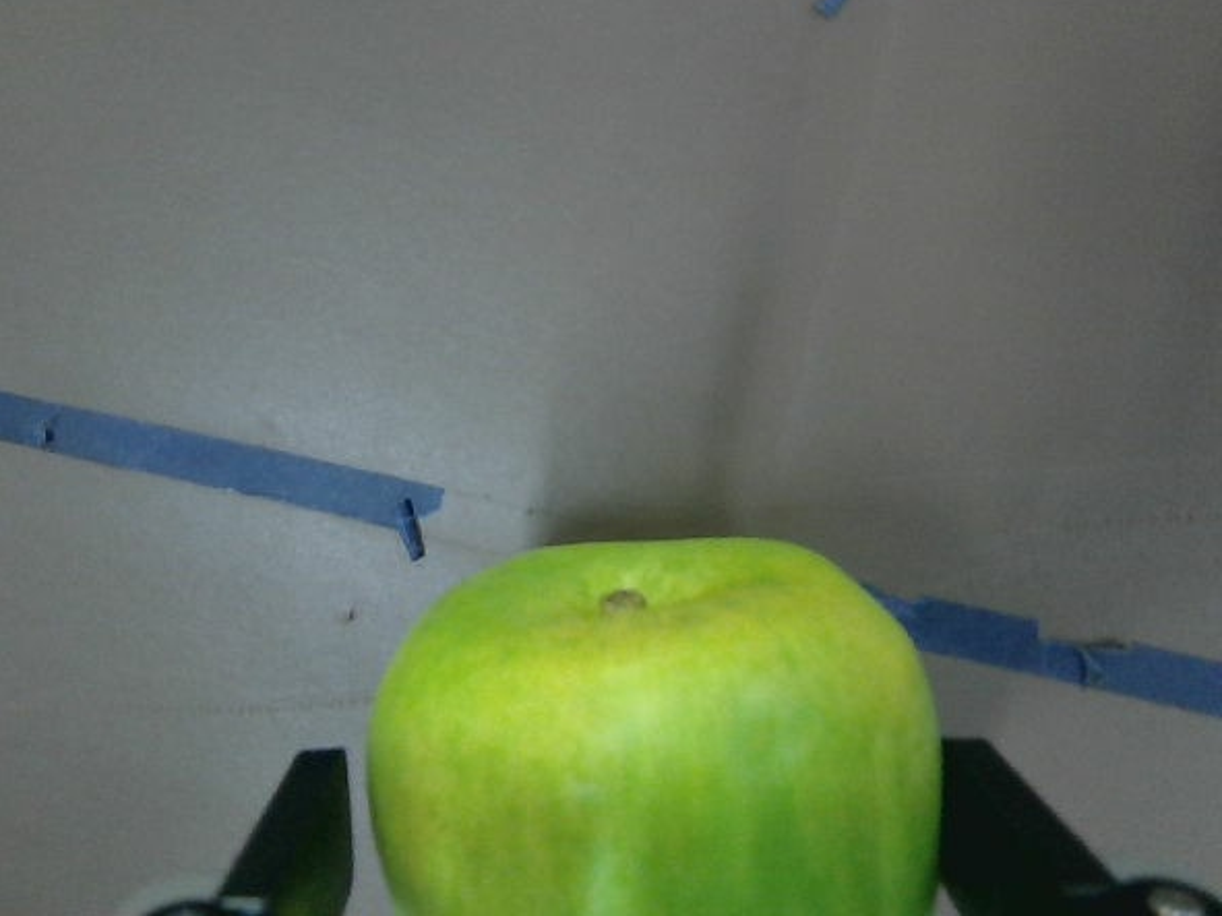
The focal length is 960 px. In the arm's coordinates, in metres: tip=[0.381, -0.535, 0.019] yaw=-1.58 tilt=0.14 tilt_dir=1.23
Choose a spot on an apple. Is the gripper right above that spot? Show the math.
Apple: at (654, 728)
Going straight down, the gripper lands at: (635, 765)
Error right in the image ≈ 0.005 m
Error up in the image ≈ 0.020 m
Image right, in the arm's axes = (cos(yaw), sin(yaw)) = (cos(-1.58), sin(-1.58)) = (-0.009, -1.000)
Image up, in the arm's axes = (-sin(yaw), cos(yaw)) = (1.000, -0.009)
Move = error right * image right + error up * image up = 0.005 * (-0.009, -1.000) + 0.020 * (1.000, -0.009) = (0.020, -0.005) m
Goal = tip + move = (0.381, -0.535) + (0.020, -0.005) = (0.401, -0.540) m
Distance to move = sqrt(0.020^2 + (-0.005)^2) = 0.021 m
Lined up (within 0.02 m)? 0.021 >= 0.02, so no
